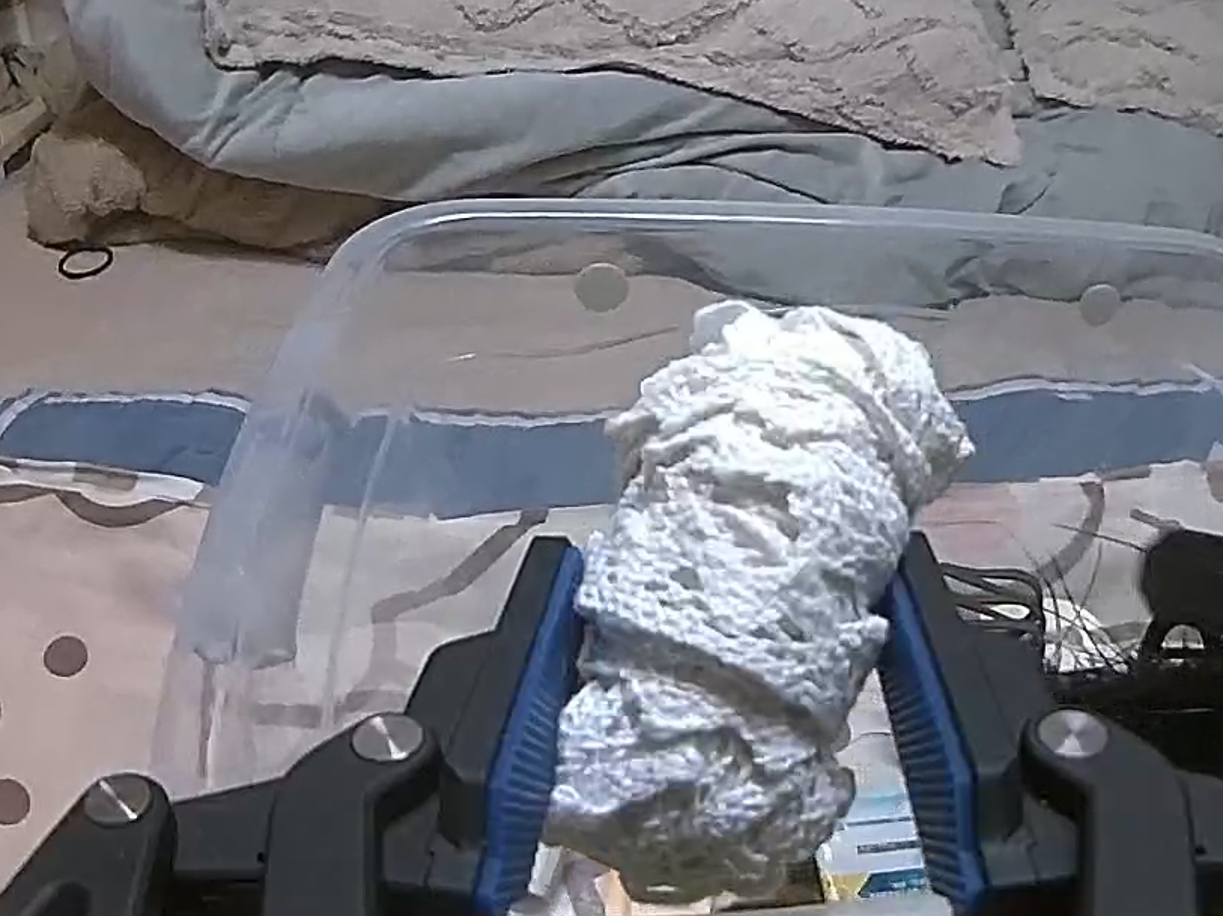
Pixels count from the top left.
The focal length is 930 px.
narrower than 2.3 centimetres, the fluffy white-grey cloth near (x=790, y=447)?
=> No
